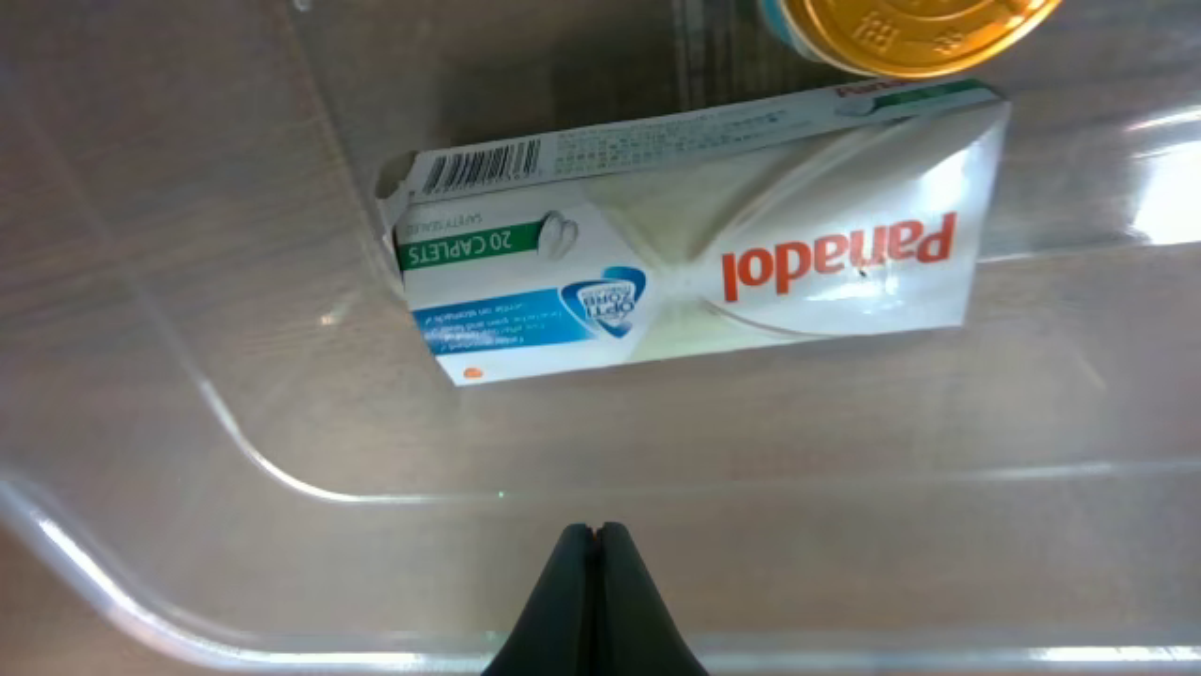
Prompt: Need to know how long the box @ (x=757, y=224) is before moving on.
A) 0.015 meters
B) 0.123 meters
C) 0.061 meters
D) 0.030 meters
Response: B) 0.123 meters

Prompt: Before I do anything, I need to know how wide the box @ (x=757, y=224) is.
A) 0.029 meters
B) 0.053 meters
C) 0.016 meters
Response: B) 0.053 meters

